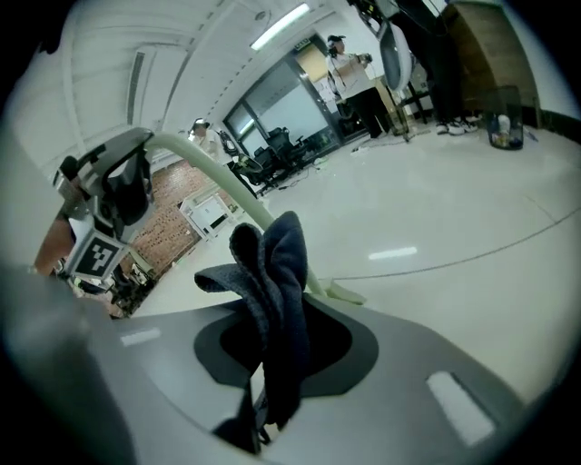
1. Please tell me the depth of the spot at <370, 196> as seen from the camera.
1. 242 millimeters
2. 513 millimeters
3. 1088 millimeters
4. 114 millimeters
2
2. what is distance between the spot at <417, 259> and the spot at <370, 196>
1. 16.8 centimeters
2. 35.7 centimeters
2
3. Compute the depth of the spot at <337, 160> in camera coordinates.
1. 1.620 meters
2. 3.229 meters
1
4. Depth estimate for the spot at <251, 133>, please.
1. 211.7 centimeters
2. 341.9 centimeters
2
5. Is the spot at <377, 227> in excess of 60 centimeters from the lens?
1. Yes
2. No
2
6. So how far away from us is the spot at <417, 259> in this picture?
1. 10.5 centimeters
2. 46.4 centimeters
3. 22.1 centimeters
3
